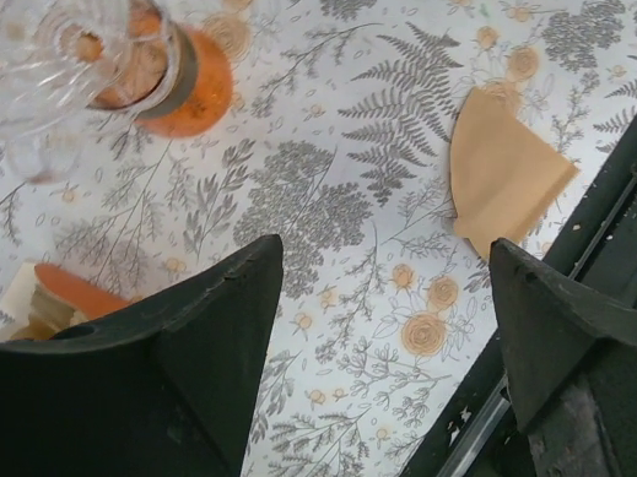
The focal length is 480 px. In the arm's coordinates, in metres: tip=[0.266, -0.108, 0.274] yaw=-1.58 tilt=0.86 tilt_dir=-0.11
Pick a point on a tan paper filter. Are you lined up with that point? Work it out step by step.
Tan paper filter: at (508, 175)
Going straight down, the gripper lands at: (351, 207)
Error right in the image: about 0.139 m
Error up in the image: about 0.027 m
Image right, in the arm's axes = (cos(yaw), sin(yaw)) = (cos(-1.58), sin(-1.58)) = (-0.009, -1.000)
Image up, in the arm's axes = (-sin(yaw), cos(yaw)) = (1.000, -0.009)
Move = error right * image right + error up * image up = 0.139 * (-0.009, -1.000) + 0.027 * (1.000, -0.009) = (0.026, -0.139) m
New position = tip + move = (0.266, -0.108) + (0.026, -0.139) = (0.292, -0.247) m
Length of the move = sqrt(0.026^2 + (-0.139)^2) = 0.141 m
Lined up (within 0.02 m)? 0.141 >= 0.02, so no
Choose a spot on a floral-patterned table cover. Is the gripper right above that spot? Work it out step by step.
Floral-patterned table cover: at (356, 41)
Going straight down, the gripper lands at: (351, 207)
Error right in the image: about 0.003 m
Error up in the image: about 0.140 m
Image right, in the arm's axes = (cos(yaw), sin(yaw)) = (cos(-1.58), sin(-1.58)) = (-0.009, -1.000)
Image up, in the arm's axes = (-sin(yaw), cos(yaw)) = (1.000, -0.009)
Move = error right * image right + error up * image up = 0.003 * (-0.009, -1.000) + 0.140 * (1.000, -0.009) = (0.140, -0.004) m
New position = tip + move = (0.266, -0.108) + (0.140, -0.004) = (0.406, -0.112) m
Length of the move = sqrt(0.140^2 + (-0.004)^2) = 0.140 m
Lined up (within 0.02 m)? 0.140 >= 0.02, so no
